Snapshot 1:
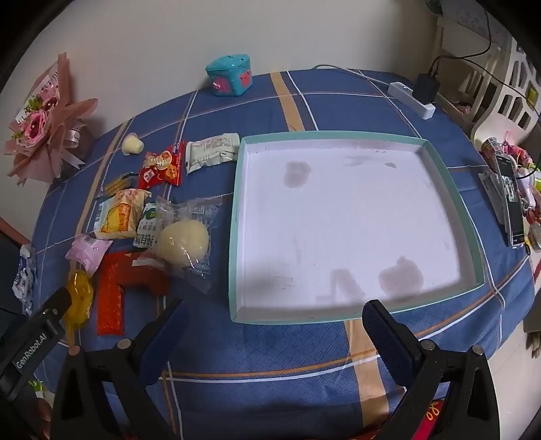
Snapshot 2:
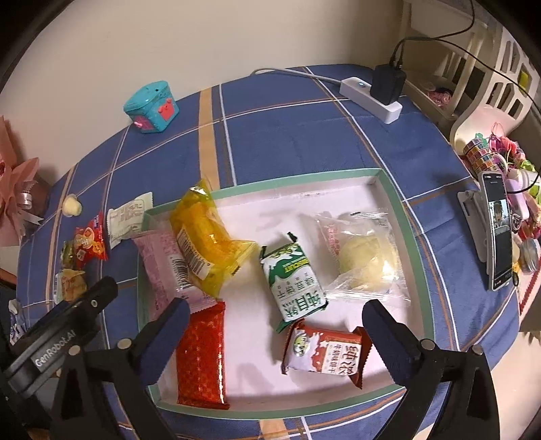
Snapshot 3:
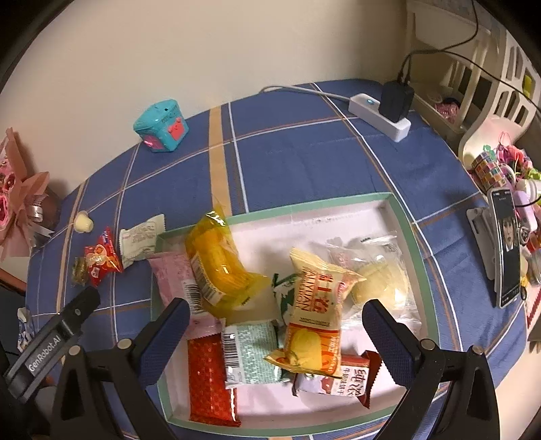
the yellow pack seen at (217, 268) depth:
0.180 m
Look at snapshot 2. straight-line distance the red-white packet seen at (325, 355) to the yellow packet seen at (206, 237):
0.144 m
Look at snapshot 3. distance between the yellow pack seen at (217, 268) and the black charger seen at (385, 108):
0.337 m
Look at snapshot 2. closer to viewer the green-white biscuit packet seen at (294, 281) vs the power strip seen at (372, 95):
The green-white biscuit packet
